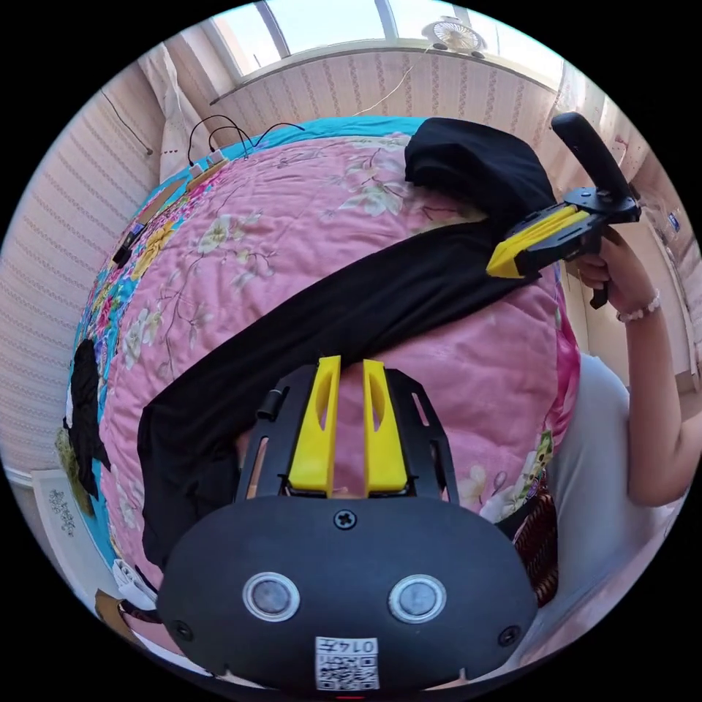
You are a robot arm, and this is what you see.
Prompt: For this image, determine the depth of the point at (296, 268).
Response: Approximately 28 centimeters.

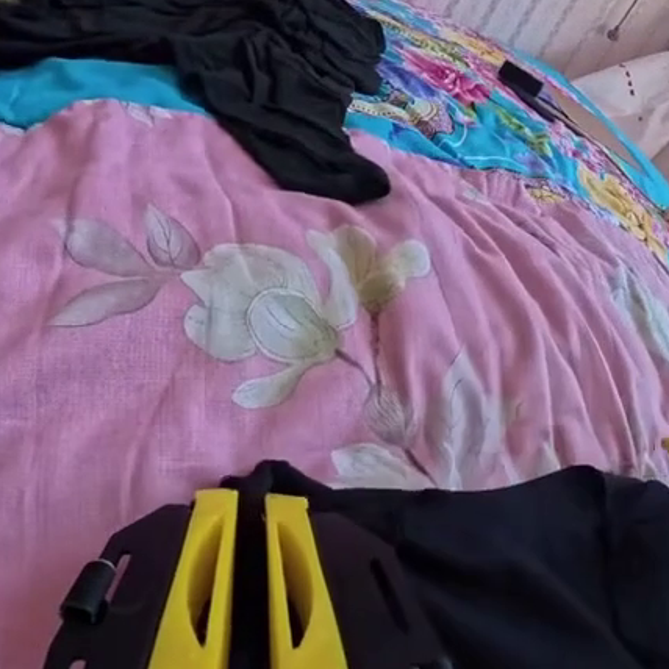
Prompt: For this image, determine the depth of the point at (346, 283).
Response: Approximately 29 centimeters.

